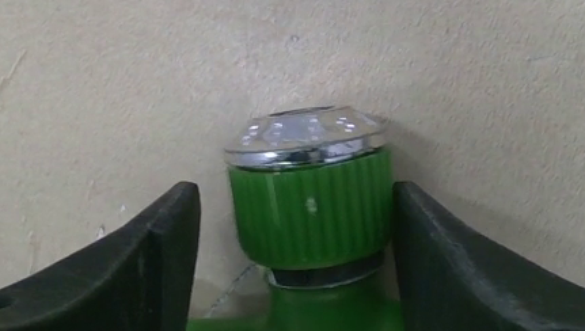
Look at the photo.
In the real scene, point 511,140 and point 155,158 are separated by four inches, point to point.
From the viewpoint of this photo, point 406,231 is five inches away.
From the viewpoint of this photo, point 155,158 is seven inches away.
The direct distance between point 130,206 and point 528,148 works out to four inches.
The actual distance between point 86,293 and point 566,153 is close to four inches.
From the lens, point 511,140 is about six inches away.
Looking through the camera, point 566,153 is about six inches away.
